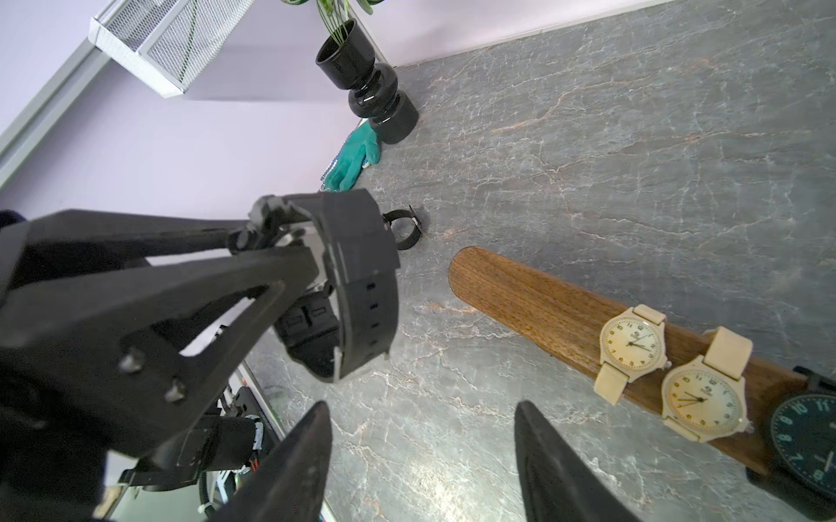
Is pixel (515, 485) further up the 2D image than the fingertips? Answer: no
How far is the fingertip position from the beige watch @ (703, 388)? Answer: about 15.6 centimeters
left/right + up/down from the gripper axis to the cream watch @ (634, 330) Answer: 12.6 centimeters to the right; 2.8 centimeters down
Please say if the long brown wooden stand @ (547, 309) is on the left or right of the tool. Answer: right
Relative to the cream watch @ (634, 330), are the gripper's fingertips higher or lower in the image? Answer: lower
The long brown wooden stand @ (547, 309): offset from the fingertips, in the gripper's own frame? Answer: 9.1 centimeters to the right; 4.2 centimeters down; 11.3 centimeters forward
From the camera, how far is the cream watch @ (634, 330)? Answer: about 17.4 centimeters
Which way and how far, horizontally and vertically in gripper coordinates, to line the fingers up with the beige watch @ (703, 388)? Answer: 14.5 centimeters to the right; 3.8 centimeters down
